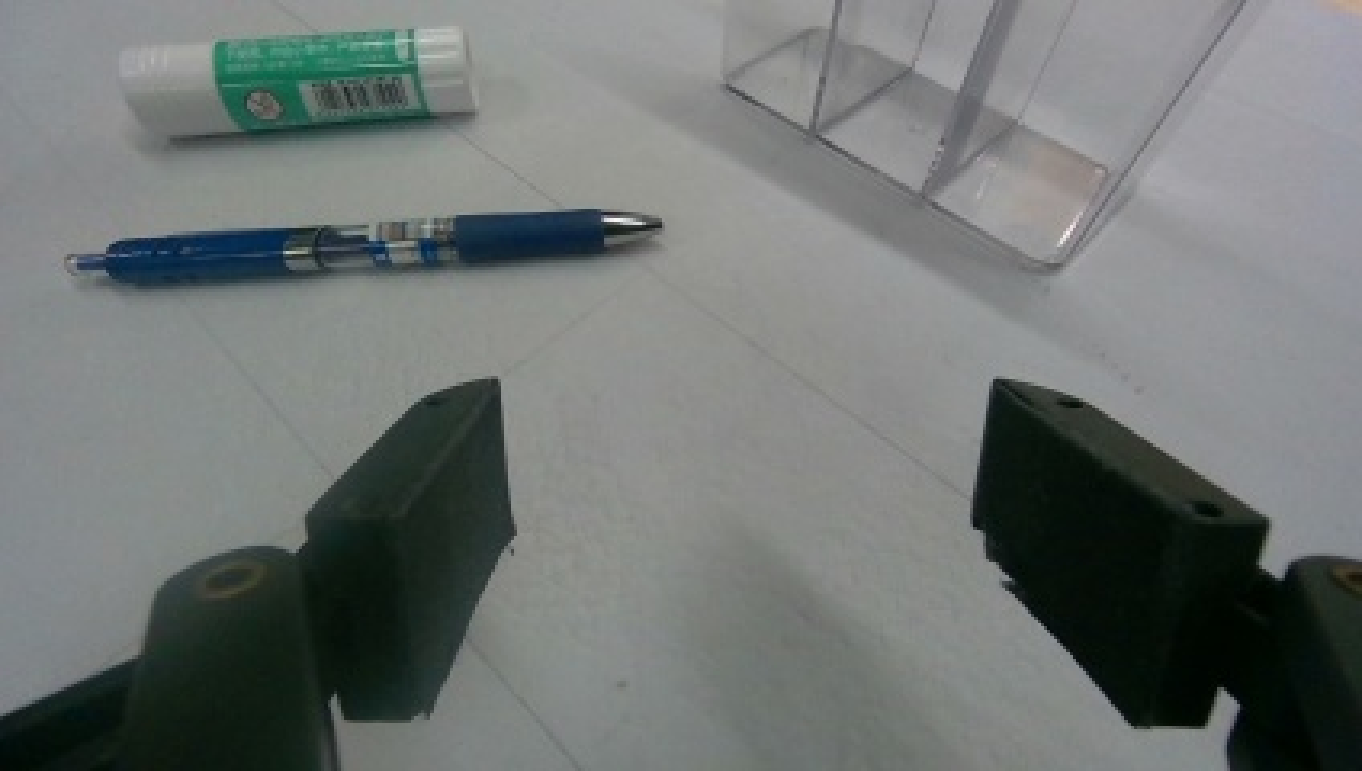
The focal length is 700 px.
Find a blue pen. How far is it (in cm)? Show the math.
Position in the image: (364, 245)
Endpoints: (69, 265), (659, 228)
Size in the image = sqrt((659 - 69)^2 + (265 - 228)^2) = 591 px
Physical size: about 15.6 cm
Distance from the camera = focal length * physical size / size in the image = 700 * 15.6 / 591 = 18.5 cm
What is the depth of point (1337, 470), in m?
0.165
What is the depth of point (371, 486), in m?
0.068
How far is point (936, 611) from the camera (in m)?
0.142
